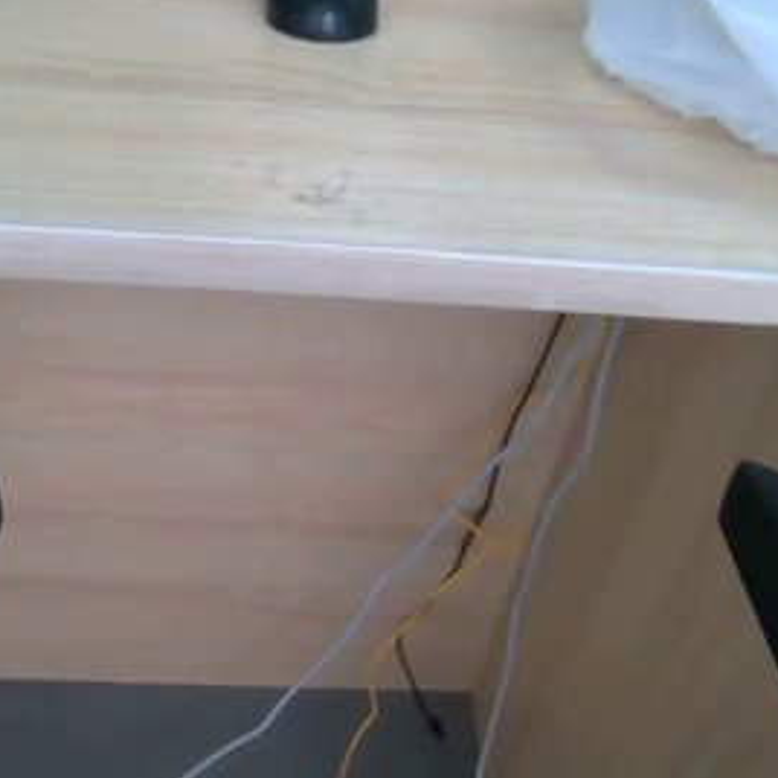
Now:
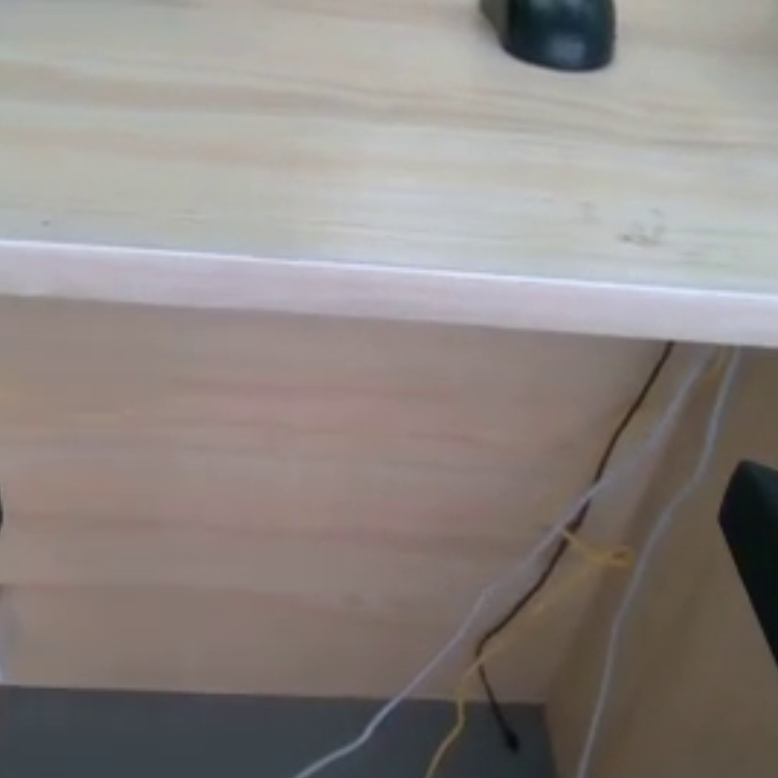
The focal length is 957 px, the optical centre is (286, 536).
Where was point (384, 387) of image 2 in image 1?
[274, 373]
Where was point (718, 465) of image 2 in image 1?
[608, 444]
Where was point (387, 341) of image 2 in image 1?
[272, 326]
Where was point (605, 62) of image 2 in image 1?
[365, 32]
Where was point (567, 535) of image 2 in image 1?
[471, 521]
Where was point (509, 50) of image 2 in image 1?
[270, 22]
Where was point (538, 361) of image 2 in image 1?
[424, 345]
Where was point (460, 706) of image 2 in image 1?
[372, 694]
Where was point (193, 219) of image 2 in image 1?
out of view
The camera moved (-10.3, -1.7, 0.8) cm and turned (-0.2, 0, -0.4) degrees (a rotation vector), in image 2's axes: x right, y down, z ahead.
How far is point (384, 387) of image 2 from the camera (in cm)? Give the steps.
In image 1: (274, 373)
Lens distortion: small
Without the rotation = (274, 373) rotated by (0.2, 0, 0.4) degrees = (275, 369)
Shift in x = 275 - 384 = -109 px
Pixels from centre = 275 - 286 = -11 px
Depth = (focal length * move right - pixels from centre * move ahead) / shift = (957 * (-10.3) - (-11) * 0.8) / (-109) = (-9857.1 - (-8.8)) / (-109) = -9848.3 / (-109) = 90.4 cm
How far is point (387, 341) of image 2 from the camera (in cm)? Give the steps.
In image 1: (272, 326)
Lens distortion: small
Without the rotation = (272, 326) rotated by (0.2, 0, 0.4) degrees = (273, 322)
Shift in x = 273 - 387 = -114 px
Pixels from centre = 273 - 286 = -13 px
Depth = (focal length * move right - pixels from centre * move ahead) / shift = (957 * (-10.3) - (-13) * 0.8) / (-114) = (-9857.1 - (-10.4)) / (-114) = -9846.7 / (-114) = 86.4 cm
